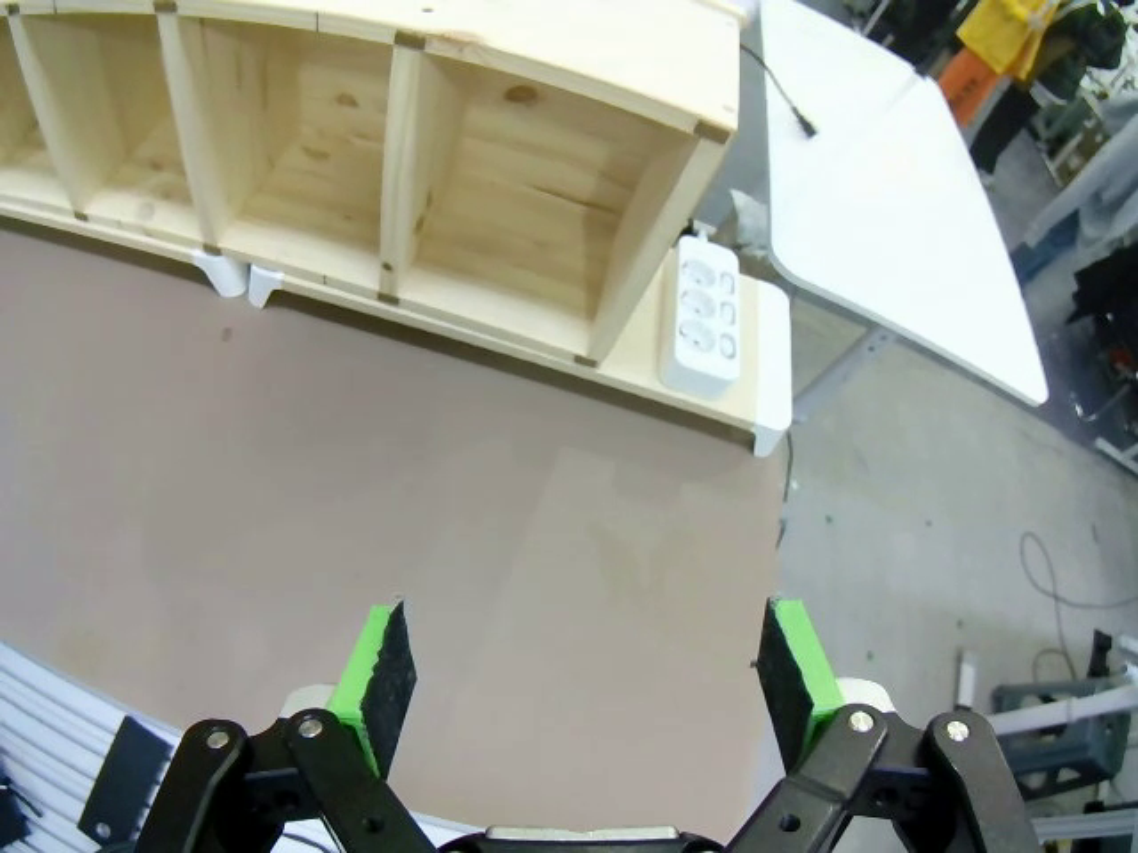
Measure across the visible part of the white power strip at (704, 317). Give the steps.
True span ≈ 7.6 cm
Opposite edges: (664, 315), (739, 319)
Span in the image = √((739 - 664)² + (319 - 315)²) = 75 px
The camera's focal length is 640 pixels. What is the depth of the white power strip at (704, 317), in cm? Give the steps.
Depth = focal length × true span / span in the image = 640 × 7.6 / 75 = 64.9 cm
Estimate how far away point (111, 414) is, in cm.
49.8
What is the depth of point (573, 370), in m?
0.597
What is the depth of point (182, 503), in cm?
48.9
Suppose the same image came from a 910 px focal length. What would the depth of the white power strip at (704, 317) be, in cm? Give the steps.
Depth = focal length × true span / span in the image = 910 × 7.6 / 75 = 92.2 cm
